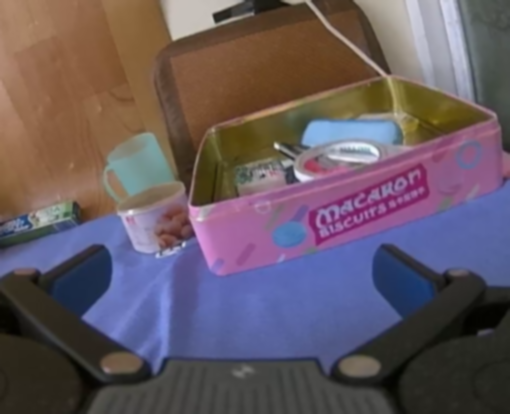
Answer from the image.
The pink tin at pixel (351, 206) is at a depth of 13.2 inches.
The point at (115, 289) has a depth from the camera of 15.4 inches.
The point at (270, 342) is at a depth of 10.9 inches.
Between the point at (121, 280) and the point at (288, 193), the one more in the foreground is the point at (288, 193).
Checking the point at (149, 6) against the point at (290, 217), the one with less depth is the point at (290, 217).
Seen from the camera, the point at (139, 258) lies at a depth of 17.4 inches.
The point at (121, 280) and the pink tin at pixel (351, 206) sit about 9.6 inches from each other.
